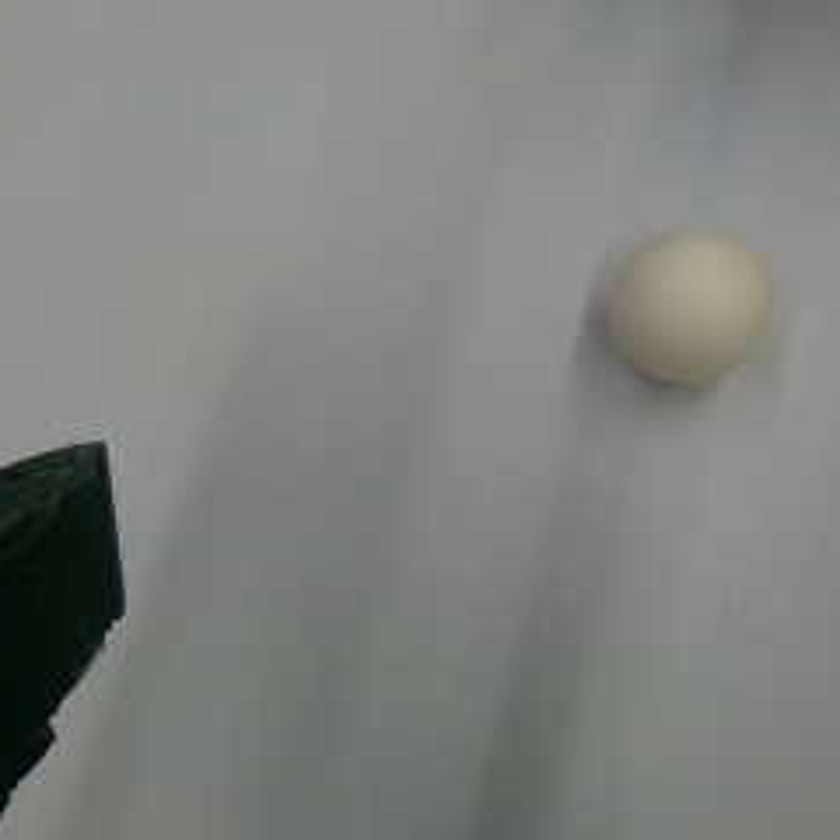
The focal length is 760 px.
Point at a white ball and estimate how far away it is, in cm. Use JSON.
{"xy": [694, 299], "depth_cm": 18.8}
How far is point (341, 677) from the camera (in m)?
0.217
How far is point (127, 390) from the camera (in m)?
0.264
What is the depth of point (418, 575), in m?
0.221
